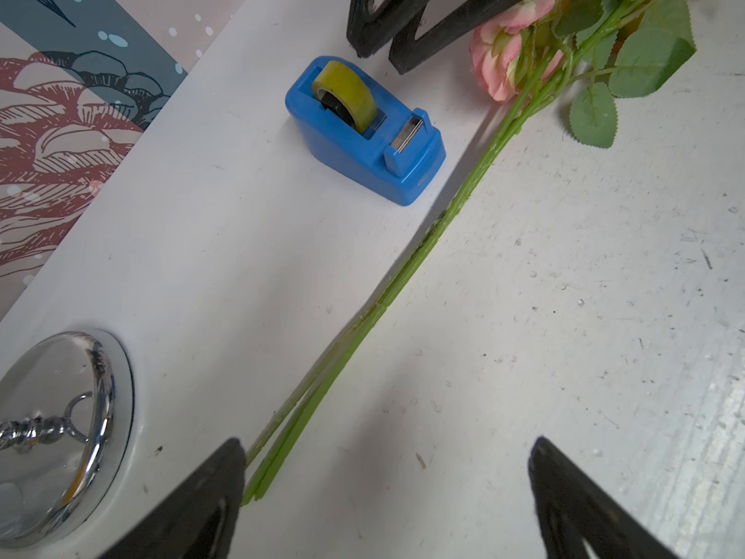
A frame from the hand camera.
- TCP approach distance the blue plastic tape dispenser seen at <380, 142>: 170 mm
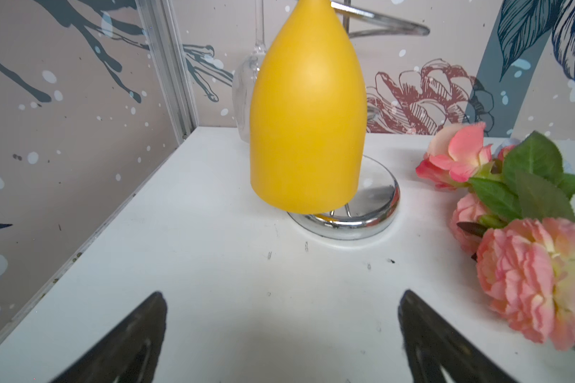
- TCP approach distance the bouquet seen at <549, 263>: 50 mm
